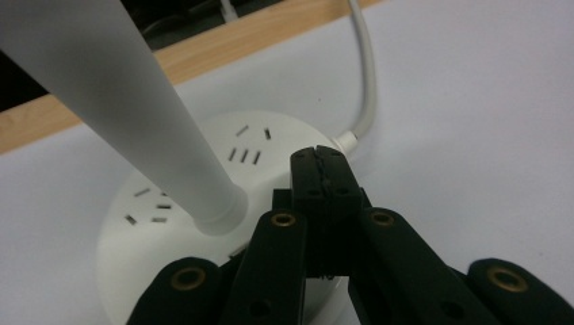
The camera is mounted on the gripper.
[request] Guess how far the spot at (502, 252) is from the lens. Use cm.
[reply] ~12.3 cm
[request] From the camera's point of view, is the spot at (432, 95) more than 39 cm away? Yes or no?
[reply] no
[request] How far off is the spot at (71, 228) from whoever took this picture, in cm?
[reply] ~17.3 cm
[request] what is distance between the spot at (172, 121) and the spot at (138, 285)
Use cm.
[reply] ~7.4 cm
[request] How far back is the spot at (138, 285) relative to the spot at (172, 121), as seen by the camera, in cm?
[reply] ~3.7 cm
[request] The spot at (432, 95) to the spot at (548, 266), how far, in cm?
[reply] ~10.2 cm
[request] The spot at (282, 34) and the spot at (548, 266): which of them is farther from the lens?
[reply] the spot at (282, 34)
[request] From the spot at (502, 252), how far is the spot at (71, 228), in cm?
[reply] ~22.5 cm
